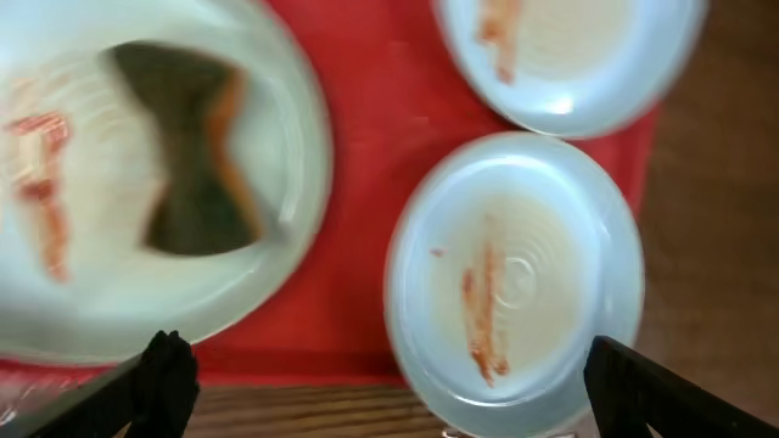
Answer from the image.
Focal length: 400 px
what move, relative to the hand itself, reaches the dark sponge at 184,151 left 85 mm, up 26 mm and forward 89 mm
